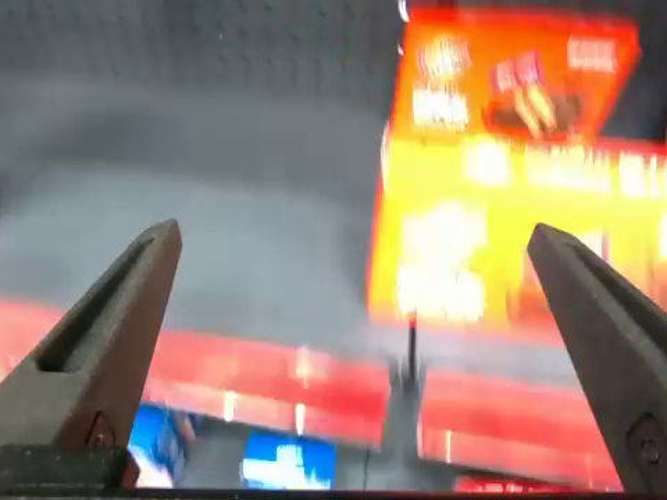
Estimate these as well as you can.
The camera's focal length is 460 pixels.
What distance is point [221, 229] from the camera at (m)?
I'd estimate 0.326 meters.
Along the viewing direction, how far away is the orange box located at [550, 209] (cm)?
21.0 centimeters.
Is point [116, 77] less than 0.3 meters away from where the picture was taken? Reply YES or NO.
NO
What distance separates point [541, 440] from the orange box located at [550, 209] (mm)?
Best guess: 114 millimeters.
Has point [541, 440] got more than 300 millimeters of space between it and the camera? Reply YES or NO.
NO
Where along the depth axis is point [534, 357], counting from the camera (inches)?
That's 9.9 inches.
